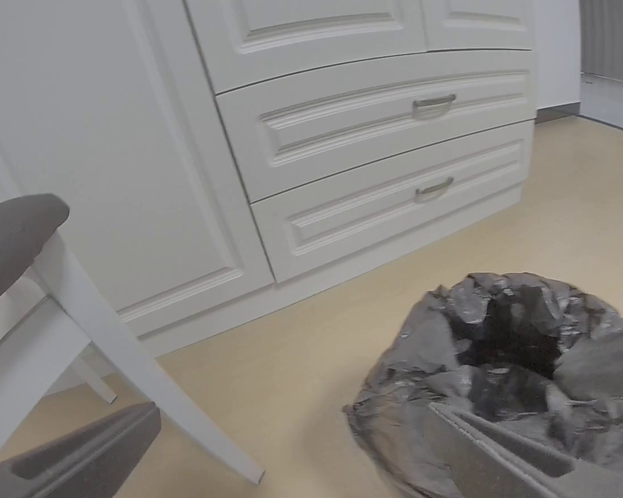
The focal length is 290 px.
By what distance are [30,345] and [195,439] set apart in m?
0.188

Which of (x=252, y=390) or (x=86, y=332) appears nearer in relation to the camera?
(x=86, y=332)

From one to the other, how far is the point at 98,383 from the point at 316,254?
52.7 cm

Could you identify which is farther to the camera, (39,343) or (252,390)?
(252,390)

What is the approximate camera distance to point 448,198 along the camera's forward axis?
2.188 ft

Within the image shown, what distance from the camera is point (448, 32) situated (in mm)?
466

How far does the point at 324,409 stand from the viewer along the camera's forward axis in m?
0.429

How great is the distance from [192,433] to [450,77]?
27.94 inches

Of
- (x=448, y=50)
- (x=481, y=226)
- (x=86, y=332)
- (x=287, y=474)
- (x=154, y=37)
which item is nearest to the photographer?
(x=86, y=332)

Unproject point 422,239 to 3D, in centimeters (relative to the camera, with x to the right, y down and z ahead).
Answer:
(27.8, -2.6, 70.7)

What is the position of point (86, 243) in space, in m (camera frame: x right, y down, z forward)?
(-0.369, -0.014, 0.400)

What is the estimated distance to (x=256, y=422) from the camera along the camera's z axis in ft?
1.396

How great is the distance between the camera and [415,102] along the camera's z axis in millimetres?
503

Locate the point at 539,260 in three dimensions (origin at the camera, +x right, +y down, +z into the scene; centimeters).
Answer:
(54.8, 2.1, 59.8)

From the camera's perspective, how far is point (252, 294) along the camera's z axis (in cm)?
58.8

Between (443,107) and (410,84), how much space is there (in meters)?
0.100

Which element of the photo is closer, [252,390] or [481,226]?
[252,390]

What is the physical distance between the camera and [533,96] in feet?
2.046

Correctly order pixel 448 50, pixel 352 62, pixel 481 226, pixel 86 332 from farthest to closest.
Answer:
pixel 481 226 → pixel 448 50 → pixel 352 62 → pixel 86 332

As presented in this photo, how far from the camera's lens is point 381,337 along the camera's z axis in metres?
0.530

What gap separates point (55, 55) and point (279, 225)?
0.446 m

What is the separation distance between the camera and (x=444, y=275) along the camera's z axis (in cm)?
63.1

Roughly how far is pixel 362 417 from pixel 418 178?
1.736 ft
